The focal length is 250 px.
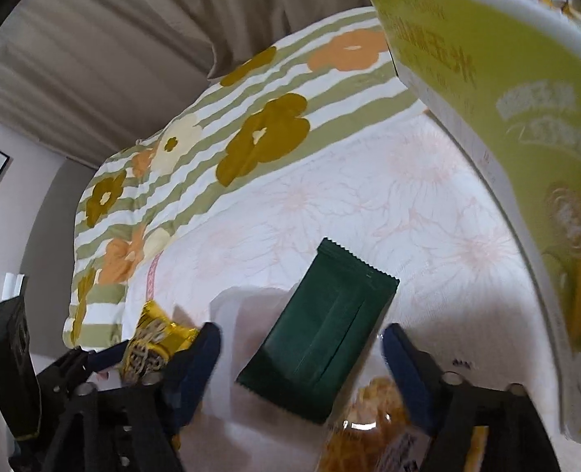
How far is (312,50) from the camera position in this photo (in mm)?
621

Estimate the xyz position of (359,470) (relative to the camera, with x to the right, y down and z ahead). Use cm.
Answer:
(3.2, 10.9, 7.5)

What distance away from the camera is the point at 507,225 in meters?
0.104

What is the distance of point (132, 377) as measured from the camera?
0.148m

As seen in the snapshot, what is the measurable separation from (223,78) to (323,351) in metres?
1.108

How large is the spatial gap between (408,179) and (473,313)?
3.66 inches

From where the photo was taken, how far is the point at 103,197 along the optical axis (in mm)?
899

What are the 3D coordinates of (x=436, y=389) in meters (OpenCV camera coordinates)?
(0.047, 0.049, 0.059)

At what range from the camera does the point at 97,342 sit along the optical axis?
528 mm

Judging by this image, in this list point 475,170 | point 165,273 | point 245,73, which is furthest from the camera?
point 245,73

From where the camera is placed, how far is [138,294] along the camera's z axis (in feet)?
0.912

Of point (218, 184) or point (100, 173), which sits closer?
point (218, 184)

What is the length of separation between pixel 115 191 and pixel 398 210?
1.133 metres

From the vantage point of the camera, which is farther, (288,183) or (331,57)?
(331,57)

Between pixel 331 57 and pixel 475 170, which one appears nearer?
pixel 475 170

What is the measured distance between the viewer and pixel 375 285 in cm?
12.4

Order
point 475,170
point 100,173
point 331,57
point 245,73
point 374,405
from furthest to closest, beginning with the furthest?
point 100,173, point 245,73, point 331,57, point 475,170, point 374,405

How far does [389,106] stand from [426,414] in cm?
48.8

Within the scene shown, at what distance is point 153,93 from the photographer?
3.375 ft

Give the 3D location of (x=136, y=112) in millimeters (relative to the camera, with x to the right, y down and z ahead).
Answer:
(-861, -718, 1095)

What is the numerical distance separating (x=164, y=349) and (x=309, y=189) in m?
0.166

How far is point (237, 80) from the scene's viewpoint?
806mm

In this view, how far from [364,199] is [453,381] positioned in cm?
12.5
